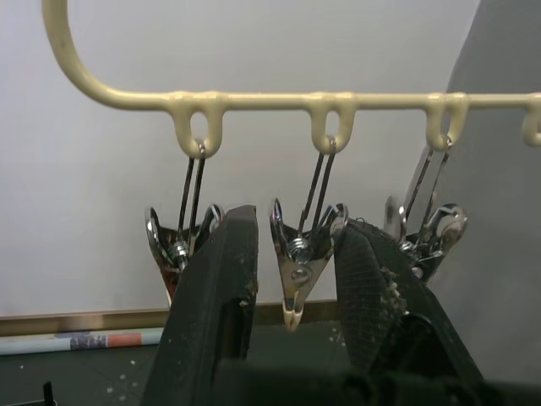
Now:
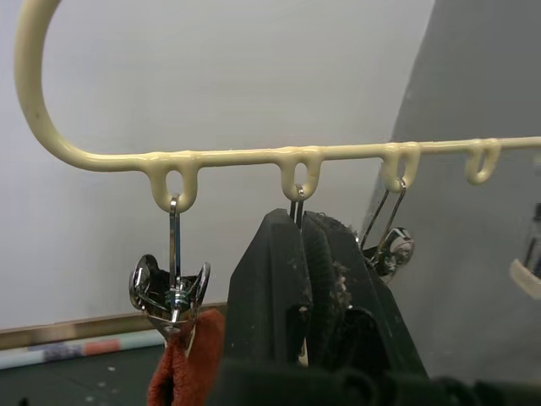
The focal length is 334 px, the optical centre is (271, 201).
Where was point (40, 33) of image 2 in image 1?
out of view
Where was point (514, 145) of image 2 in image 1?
out of view
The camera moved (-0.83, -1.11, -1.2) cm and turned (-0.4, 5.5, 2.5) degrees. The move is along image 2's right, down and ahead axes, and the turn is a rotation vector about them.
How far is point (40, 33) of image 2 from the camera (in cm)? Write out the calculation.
Match in image 1: out of view, so can't triangulate
Depth: about 9.6 cm
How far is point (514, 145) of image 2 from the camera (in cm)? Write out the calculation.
Match in image 1: out of view, so can't triangulate
Depth: about 17.5 cm
